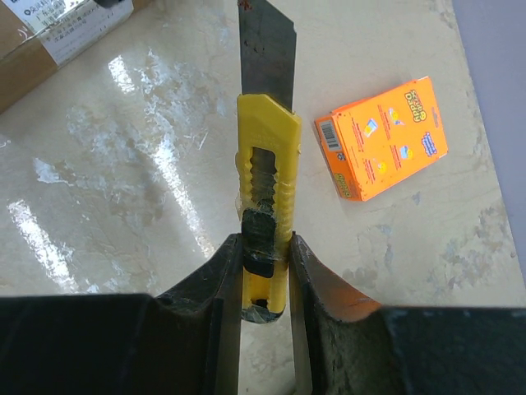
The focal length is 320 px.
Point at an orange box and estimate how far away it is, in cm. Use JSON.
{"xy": [379, 139], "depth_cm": 36.7}
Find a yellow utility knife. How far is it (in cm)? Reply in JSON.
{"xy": [269, 129], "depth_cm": 10.6}
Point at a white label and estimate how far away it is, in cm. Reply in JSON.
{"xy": [79, 29], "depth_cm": 23.4}
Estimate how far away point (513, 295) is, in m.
0.563
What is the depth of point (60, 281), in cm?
28.5
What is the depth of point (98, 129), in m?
0.290
